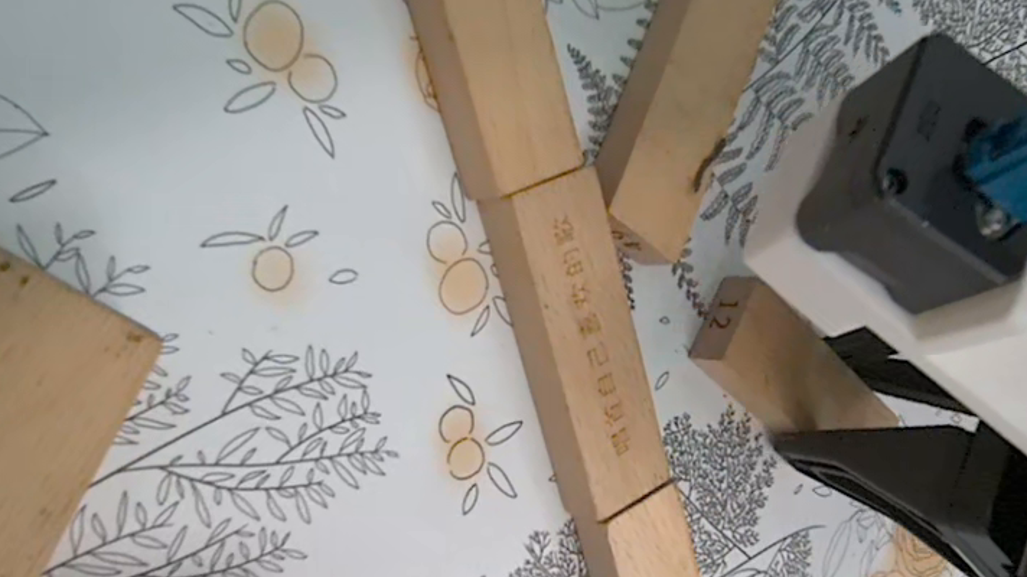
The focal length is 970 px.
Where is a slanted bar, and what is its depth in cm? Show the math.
Position in the image: (693, 97)
Edge pixels: (629, 76), (734, 116)
Span in pixels = √((734 − 629)² + (116 − 76)²) = 112 px
Physical span ≈ 2.9 cm
Depth = focal length × physical span ÷ span in pixels = 970 × 2.9 ÷ 112 = 25.1 cm
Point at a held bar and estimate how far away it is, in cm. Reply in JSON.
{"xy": [760, 354], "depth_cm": 26.4}
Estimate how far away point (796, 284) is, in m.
0.192
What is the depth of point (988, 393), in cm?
17.8
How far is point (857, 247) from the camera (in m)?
0.172
